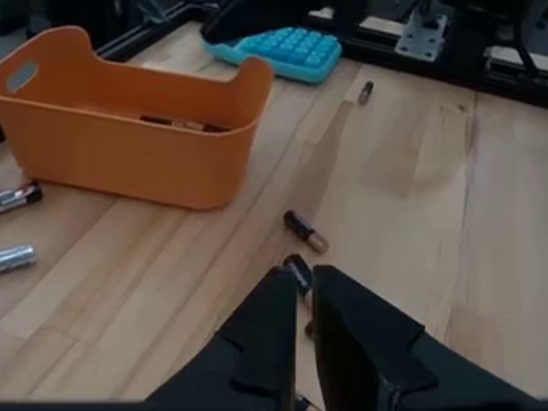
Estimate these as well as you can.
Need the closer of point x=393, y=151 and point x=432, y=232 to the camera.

point x=432, y=232

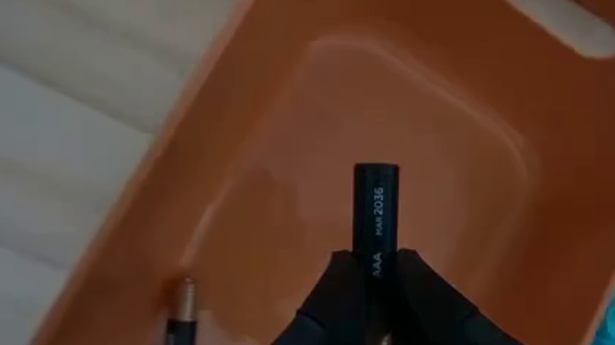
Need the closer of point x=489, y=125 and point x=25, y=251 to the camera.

point x=25, y=251

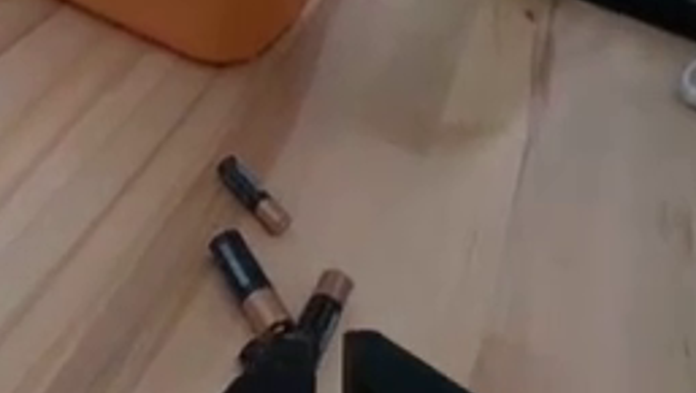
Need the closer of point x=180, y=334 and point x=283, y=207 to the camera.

point x=180, y=334

